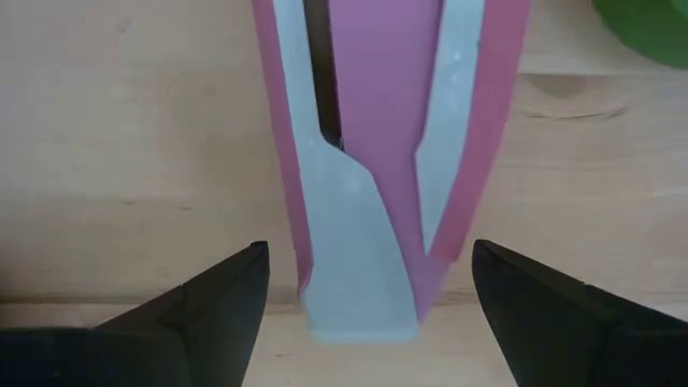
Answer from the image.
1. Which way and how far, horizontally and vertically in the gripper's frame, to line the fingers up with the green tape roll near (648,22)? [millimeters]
Move 81 millimeters to the right and 68 millimeters up.
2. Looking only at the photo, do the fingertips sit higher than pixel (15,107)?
No.
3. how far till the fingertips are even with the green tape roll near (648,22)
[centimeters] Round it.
That'd be 2 centimeters.
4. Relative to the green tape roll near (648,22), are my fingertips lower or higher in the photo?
The fingertips are lower in the photo.
